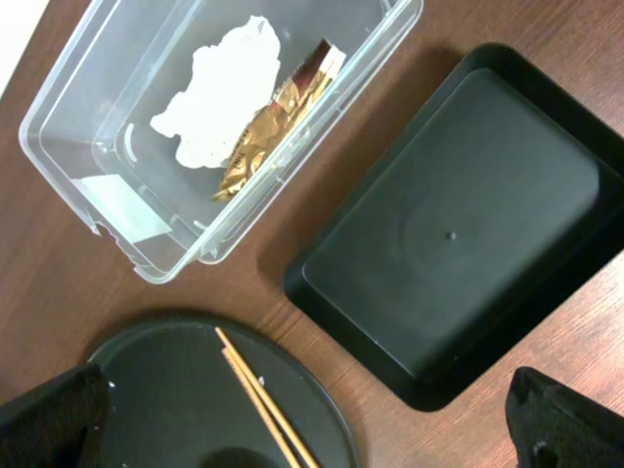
Operator: From where this photo was taken, how far away is the napkin at (217, 90), in centimetres? A rough figure will do. Number only.
Robot: 36
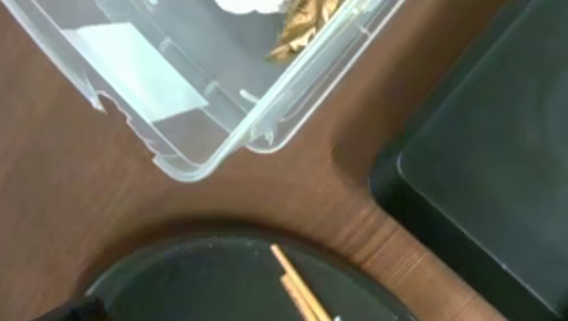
Operator: From where this photo was taken, how far away is the spot at pixel (421, 36), in centimetres? A rough figure will do. Number only.
Robot: 39
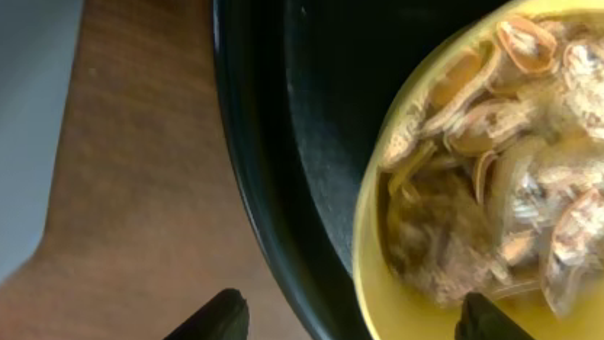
Operator: From where this photo was taken, how far away is the spot at pixel (225, 108), in centimetres? A rough figure will do. Number only.
Robot: 12
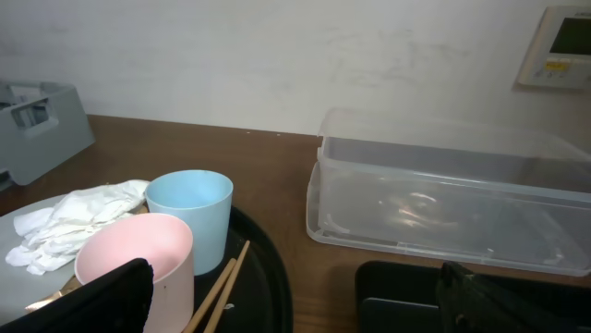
Operator: From where this photo was taken, how far away is the tub at (443, 193), in centimetres? A rough figure will do. Number only.
Robot: 30
